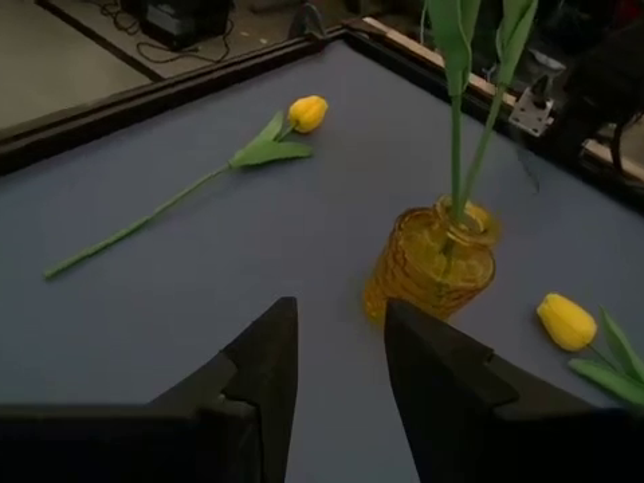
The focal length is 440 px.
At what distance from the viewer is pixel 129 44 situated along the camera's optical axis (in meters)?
2.23

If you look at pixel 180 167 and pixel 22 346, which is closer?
pixel 22 346

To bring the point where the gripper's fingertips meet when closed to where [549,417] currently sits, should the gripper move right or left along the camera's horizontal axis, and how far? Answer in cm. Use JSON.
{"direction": "right", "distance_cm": 1.9}

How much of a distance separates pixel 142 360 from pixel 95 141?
21.3 centimetres

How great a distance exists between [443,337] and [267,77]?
0.53 meters

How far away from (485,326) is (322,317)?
145 millimetres

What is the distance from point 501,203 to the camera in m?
0.52

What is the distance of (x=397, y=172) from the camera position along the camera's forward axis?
0.49 metres

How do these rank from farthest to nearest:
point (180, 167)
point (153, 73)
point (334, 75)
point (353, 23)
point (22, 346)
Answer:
point (153, 73), point (353, 23), point (334, 75), point (180, 167), point (22, 346)

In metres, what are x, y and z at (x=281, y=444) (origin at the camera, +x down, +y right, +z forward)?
(0.037, -0.007, 0.077)

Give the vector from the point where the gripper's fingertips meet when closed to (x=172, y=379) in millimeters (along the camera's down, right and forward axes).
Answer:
(61, -95, 142)

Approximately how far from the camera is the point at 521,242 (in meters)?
0.47

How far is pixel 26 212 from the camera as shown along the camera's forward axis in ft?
0.97

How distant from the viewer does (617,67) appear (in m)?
0.55

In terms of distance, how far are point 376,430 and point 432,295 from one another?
0.303 ft

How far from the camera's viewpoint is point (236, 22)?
282.1 centimetres

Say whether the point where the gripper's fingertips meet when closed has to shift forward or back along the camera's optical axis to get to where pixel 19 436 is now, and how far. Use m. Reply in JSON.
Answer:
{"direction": "back", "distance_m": 0.076}

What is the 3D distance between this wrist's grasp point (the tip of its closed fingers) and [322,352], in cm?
19.7

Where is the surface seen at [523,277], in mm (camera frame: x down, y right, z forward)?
(35, 198, 432)

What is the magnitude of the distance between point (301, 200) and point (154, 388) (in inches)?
8.41

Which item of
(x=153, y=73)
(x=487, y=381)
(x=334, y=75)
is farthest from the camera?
(x=153, y=73)

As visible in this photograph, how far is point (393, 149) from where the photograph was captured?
523mm

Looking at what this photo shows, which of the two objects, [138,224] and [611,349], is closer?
[138,224]

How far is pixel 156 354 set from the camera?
10.18 inches

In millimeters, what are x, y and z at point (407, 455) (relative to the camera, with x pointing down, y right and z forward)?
(132, 52, 268)

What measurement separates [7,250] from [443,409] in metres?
0.30

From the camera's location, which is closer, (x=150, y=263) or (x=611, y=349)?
(x=150, y=263)
